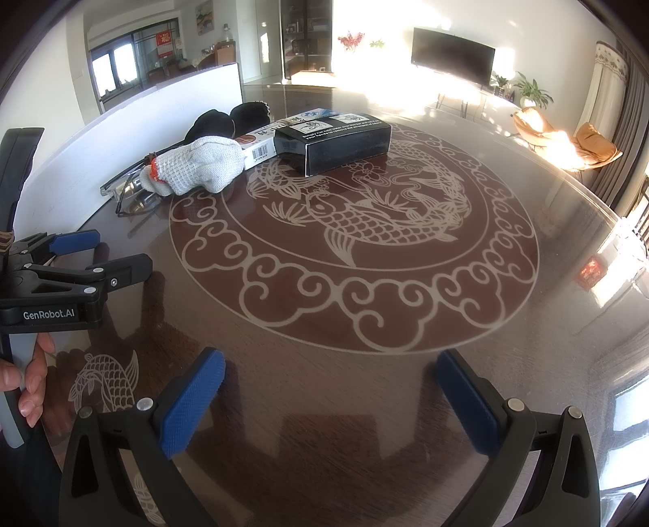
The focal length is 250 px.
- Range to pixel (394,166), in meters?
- Depth: 0.218 meters.
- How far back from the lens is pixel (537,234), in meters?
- Roughly 0.170 meters.
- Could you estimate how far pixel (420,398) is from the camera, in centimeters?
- The camera is 10.1 centimeters from pixel (420,398).
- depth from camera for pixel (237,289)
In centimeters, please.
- Approximately 13.7 centimeters.
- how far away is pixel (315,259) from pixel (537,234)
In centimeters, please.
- approx 20.5 centimeters
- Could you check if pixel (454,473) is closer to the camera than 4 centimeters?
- no
